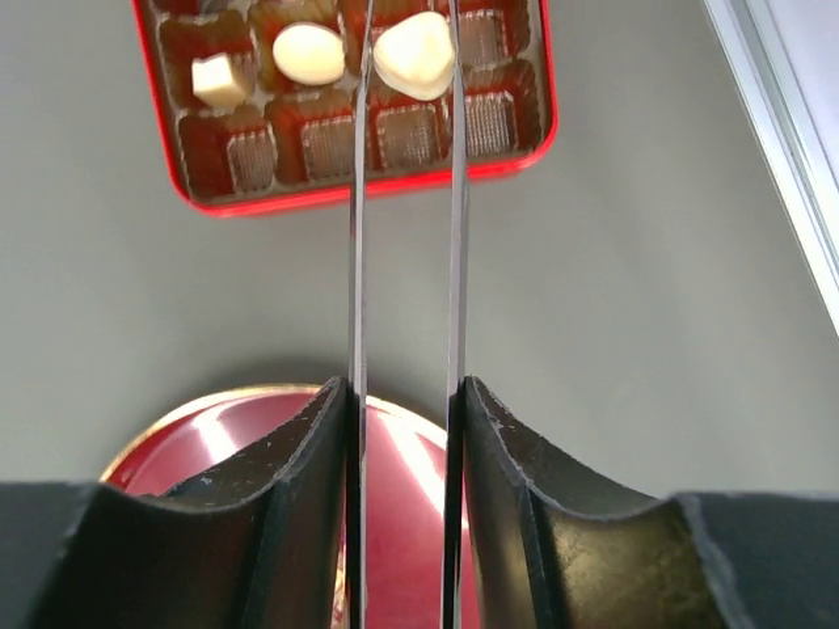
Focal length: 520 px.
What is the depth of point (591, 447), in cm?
31.5
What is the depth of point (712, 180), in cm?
28.5
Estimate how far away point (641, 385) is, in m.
0.31
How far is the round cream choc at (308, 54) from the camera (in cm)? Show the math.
Real span ≈ 3.4 cm
Opposite edges: (273, 54), (342, 54)
Apparent span = 342 - 273 = 69 px
Distance from the camera = focal length × real span / apparent span = 520 × 3.4 / 69 = 25.6 cm
